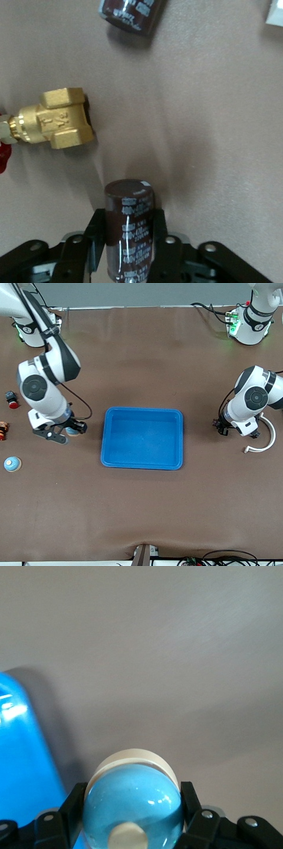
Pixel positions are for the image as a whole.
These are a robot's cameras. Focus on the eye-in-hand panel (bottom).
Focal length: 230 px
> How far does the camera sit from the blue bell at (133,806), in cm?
11.3
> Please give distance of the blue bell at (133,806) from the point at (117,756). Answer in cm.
3.5
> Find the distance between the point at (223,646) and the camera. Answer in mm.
241
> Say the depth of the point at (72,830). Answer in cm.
12.3
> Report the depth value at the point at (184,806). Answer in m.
0.129
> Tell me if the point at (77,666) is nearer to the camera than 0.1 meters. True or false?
False
